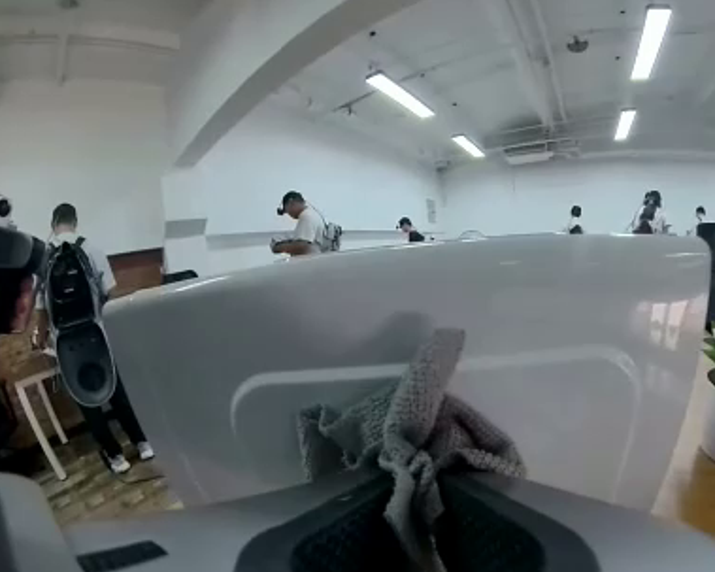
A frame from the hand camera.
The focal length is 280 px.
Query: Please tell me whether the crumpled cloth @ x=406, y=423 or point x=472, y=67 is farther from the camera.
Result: Looks like point x=472, y=67.
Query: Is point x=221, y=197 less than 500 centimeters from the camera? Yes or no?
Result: yes
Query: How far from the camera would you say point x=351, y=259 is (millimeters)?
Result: Maybe 106 millimeters.
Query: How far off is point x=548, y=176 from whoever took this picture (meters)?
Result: 4.582 meters from the camera.
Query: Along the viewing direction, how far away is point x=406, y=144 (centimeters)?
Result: About 500.3 centimeters.
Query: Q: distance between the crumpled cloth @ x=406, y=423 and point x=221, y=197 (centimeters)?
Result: About 340.8 centimeters, straight-line.
